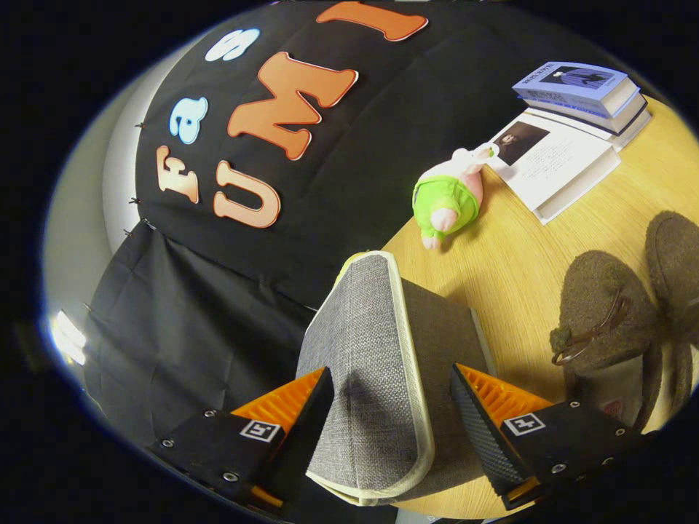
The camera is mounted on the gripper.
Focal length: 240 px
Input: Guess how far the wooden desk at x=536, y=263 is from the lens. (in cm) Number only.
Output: 21.8
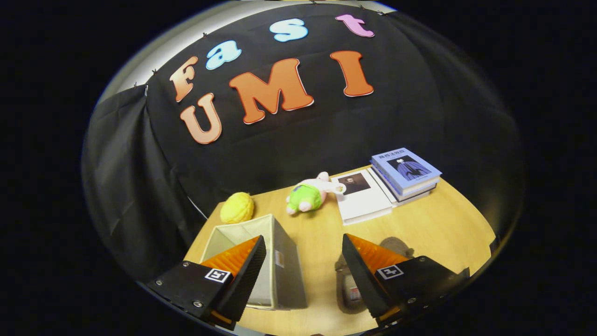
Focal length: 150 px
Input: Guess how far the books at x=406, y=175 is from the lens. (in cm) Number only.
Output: 37.5
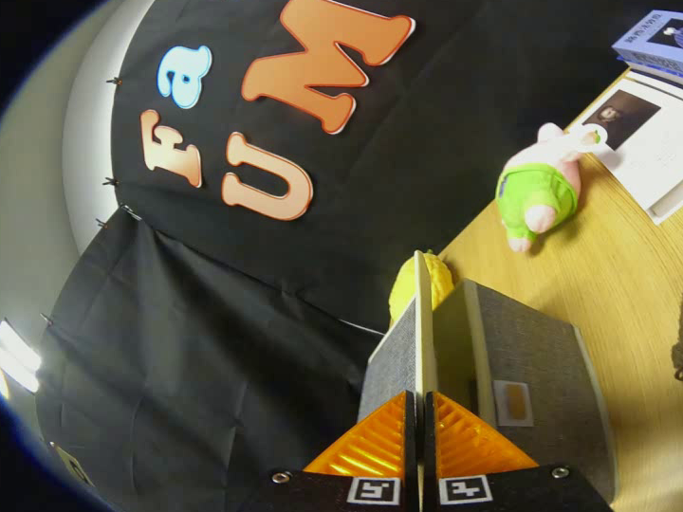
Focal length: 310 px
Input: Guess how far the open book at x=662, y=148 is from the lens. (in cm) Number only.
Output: 17.9
